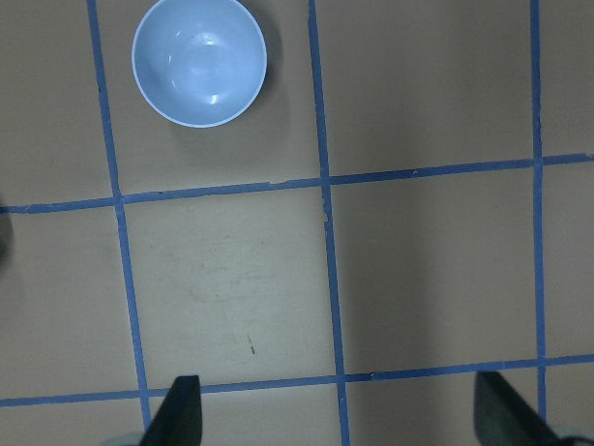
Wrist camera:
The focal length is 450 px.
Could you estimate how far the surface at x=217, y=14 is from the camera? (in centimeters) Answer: 47 centimeters.
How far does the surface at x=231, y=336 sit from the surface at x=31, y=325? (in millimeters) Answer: 244 millimeters.
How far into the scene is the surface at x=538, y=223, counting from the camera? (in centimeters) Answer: 52 centimeters.
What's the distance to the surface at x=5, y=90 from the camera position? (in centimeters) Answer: 51 centimeters.
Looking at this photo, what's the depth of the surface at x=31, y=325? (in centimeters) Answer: 54 centimeters.
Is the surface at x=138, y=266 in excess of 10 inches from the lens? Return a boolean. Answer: True
